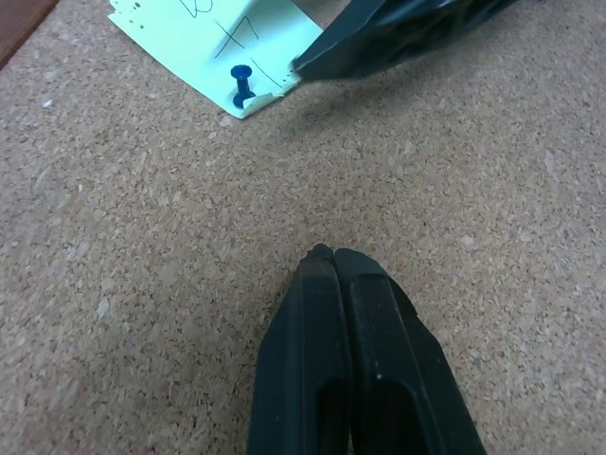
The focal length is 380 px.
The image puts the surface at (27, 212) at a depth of 10.5 cm.
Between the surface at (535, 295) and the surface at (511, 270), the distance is 0.9 cm.
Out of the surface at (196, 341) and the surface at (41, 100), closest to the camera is the surface at (196, 341).
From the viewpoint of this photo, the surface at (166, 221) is 10.8 cm away.
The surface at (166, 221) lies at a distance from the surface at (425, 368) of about 8.0 cm.
